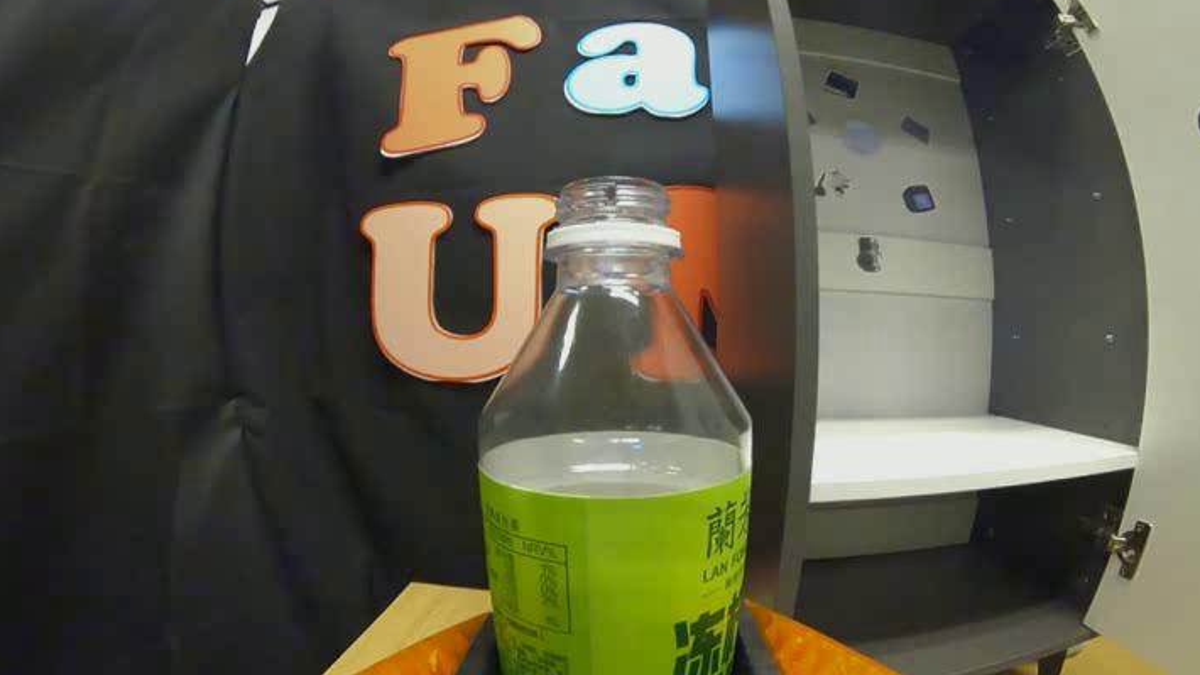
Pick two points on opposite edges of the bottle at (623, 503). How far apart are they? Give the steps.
True span ≈ 5.4 cm
Opposite edges: (482, 503), (749, 503)
Span in the image = 749 − 482 = 267 px
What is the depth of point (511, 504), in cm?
10.0
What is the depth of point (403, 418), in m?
0.773
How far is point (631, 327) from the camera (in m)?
0.112
